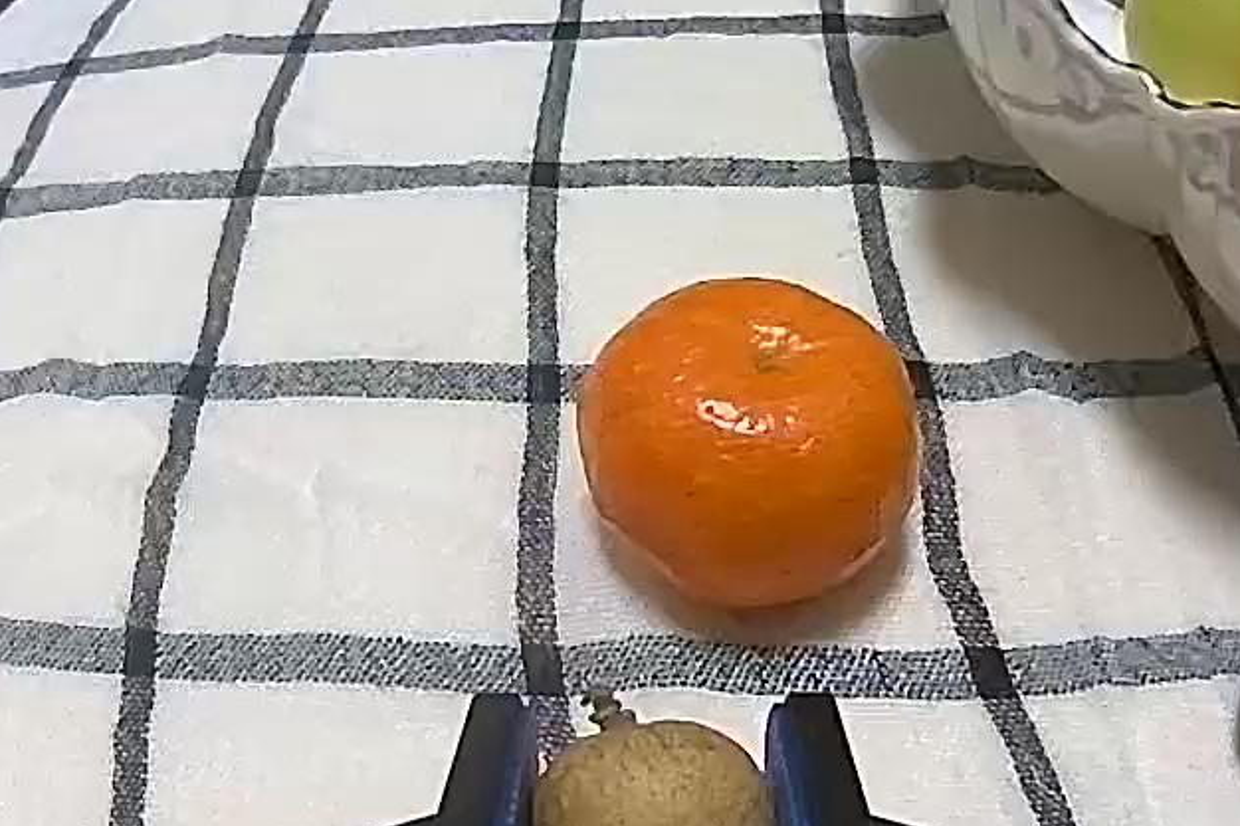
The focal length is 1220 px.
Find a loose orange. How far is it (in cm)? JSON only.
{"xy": [745, 438], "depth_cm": 15.1}
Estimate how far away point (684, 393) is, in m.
0.153
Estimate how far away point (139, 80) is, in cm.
26.8
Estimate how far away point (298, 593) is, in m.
0.176
